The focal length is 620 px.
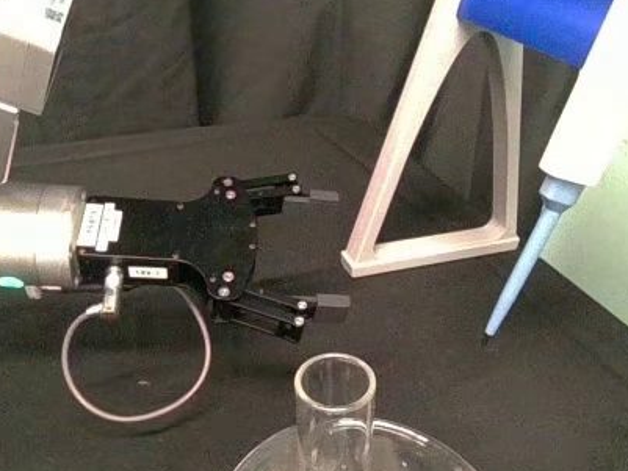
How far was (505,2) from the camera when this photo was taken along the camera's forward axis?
38.6cm

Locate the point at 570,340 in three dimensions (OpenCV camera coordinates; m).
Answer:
(0.189, 0.078, 0.460)

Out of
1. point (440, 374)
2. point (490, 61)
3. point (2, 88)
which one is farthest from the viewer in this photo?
point (490, 61)

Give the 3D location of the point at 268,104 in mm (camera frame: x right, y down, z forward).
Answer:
(-58, -165, 783)

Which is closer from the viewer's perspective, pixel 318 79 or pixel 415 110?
pixel 415 110

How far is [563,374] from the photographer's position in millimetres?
431

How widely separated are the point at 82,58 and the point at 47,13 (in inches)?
18.93

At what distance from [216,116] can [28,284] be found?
47.6 cm

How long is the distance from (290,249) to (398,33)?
368 millimetres

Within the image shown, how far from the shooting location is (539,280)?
1.708 feet

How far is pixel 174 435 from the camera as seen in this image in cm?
35.9

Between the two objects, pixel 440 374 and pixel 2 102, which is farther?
pixel 440 374

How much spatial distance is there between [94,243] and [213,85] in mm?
462

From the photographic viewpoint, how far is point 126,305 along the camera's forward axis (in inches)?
17.89

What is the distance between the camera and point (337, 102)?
811 mm

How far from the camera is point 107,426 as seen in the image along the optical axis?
36.2 cm

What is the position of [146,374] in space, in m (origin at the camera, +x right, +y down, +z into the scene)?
(-0.110, 0.092, 0.397)

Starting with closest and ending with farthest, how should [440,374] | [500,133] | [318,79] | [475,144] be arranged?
[440,374], [500,133], [318,79], [475,144]

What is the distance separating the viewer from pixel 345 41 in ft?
2.510

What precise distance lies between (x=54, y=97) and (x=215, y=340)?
0.402 metres

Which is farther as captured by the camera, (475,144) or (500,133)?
(475,144)

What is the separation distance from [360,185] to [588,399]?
318 mm

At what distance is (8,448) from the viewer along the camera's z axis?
34.3 centimetres
